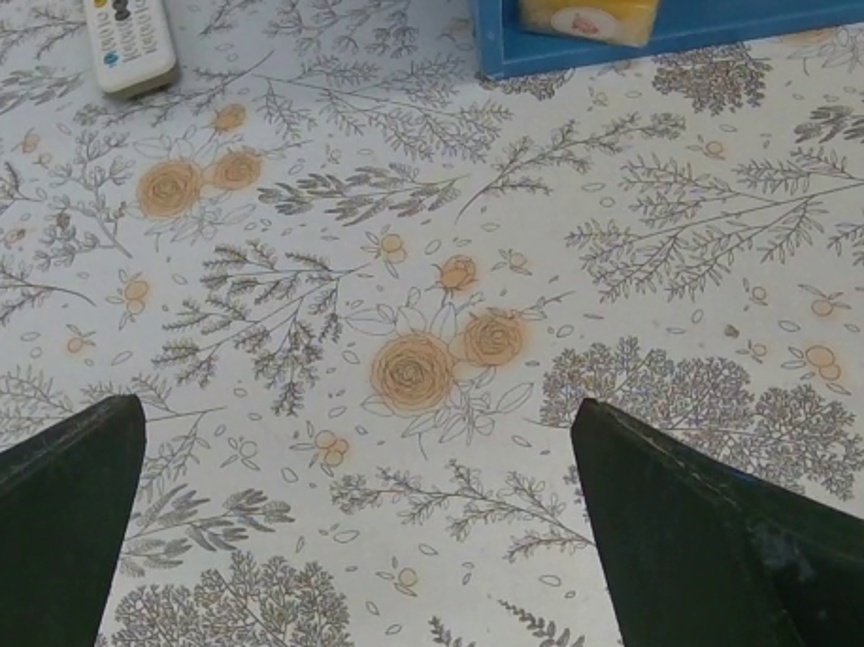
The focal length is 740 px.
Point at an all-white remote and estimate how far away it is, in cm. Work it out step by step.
Pixel: (123, 2)
Endpoints: (90, 25), (163, 7)
Span in the image = sqrt((163 - 90)^2 + (25 - 7)^2) = 75 px
Physical span ≈ 4.8 cm
Distance = focal length * physical span / span in the image = 740 * 4.8 / 75 = 47.4 cm
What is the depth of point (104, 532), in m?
0.130
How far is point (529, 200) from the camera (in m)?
0.377
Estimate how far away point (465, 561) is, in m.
0.310
